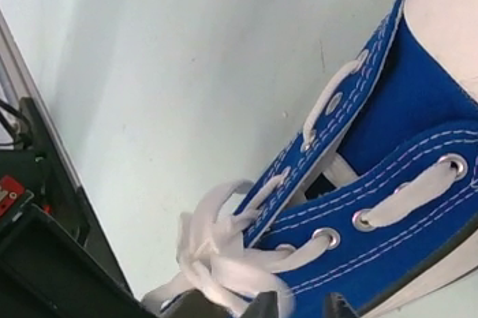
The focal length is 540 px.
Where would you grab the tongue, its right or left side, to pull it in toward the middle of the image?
left
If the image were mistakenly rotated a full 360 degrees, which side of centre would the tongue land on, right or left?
right
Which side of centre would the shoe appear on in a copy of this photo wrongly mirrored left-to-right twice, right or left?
right
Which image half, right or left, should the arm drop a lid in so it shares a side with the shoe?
right
